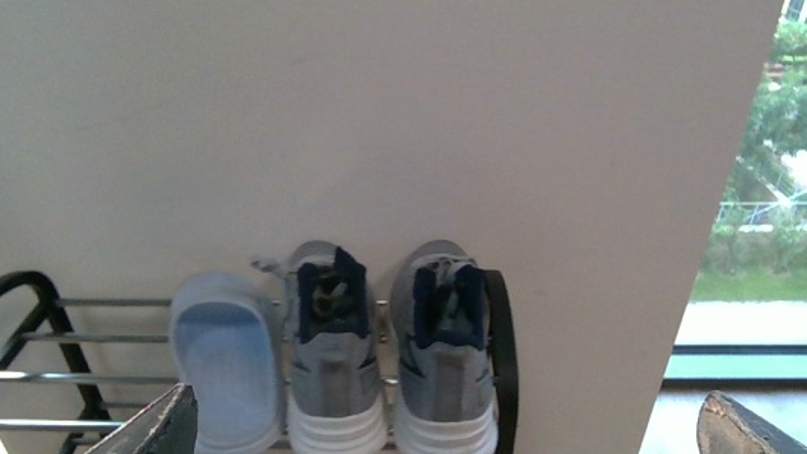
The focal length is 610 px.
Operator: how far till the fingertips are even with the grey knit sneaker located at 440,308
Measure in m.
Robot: Close to 0.340 m.
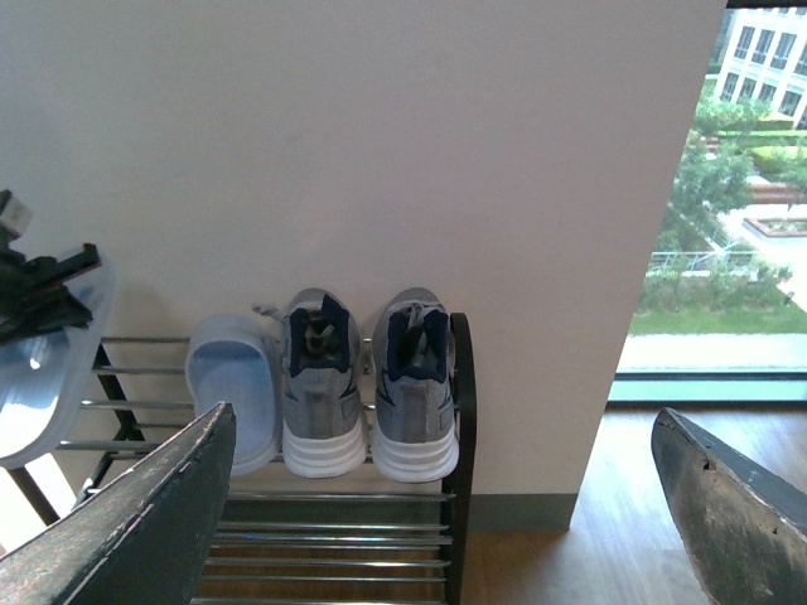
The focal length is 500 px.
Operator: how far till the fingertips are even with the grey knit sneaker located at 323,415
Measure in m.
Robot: Close to 0.308 m.
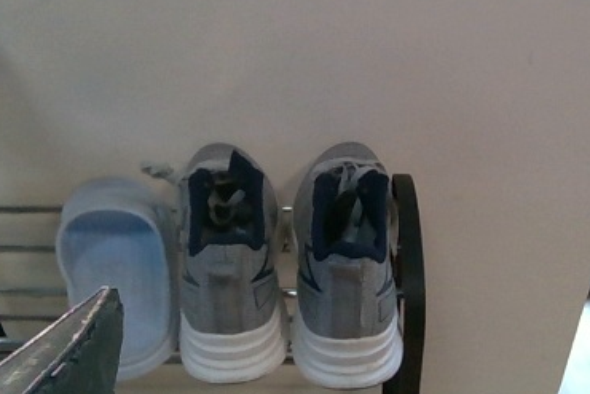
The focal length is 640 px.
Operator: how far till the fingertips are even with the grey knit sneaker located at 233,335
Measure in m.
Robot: Close to 0.299 m.
